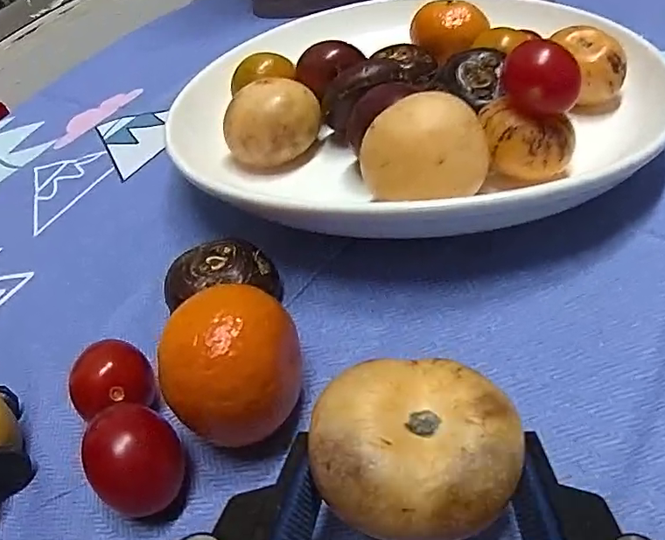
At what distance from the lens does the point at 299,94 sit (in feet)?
0.772

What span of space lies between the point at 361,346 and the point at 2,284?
20.6 centimetres

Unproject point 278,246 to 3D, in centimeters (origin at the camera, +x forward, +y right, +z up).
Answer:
(22.2, -2.2, 1.0)

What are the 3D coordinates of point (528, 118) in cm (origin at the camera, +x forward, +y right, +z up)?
(18.5, 7.1, 5.8)

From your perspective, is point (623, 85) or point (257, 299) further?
point (623, 85)

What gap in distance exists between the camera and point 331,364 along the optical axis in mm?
172

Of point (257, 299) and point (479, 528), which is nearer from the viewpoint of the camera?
point (479, 528)

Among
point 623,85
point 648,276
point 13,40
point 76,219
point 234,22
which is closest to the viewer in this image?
point 648,276

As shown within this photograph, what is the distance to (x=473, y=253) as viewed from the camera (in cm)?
19.6

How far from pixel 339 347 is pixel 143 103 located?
11.76 inches

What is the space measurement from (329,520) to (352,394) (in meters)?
0.051

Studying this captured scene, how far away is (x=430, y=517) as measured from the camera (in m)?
0.089

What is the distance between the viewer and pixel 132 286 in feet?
0.735

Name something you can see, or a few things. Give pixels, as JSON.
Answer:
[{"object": "dark water chestnut", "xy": [222, 273]}, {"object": "white oval plate", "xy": [642, 142]}]

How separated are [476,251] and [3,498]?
0.657 feet

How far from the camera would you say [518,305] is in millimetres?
174

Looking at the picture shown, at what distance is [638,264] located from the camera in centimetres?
17.6

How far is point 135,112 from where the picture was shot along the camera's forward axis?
1.225 ft
